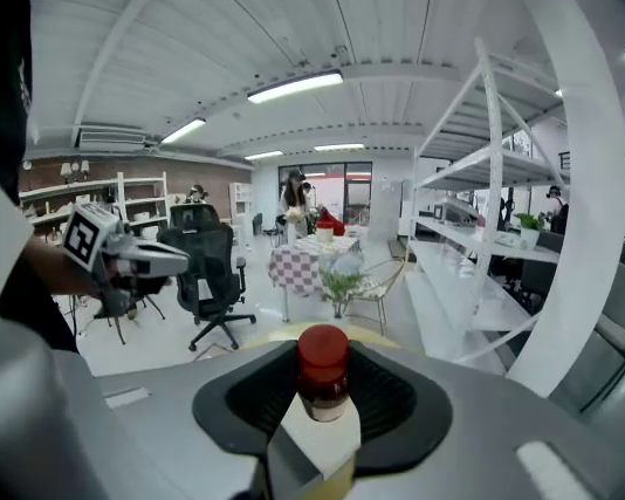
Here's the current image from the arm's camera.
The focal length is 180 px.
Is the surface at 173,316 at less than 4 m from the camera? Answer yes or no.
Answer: Yes
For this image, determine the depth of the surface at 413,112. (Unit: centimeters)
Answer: Approx. 245.2 cm
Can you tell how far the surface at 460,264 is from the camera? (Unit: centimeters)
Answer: Approx. 145.5 cm
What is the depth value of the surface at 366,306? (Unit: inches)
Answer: Approx. 77.7 in
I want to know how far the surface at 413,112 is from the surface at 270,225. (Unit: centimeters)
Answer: Approx. 509.8 cm
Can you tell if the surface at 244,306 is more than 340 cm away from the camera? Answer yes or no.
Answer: No
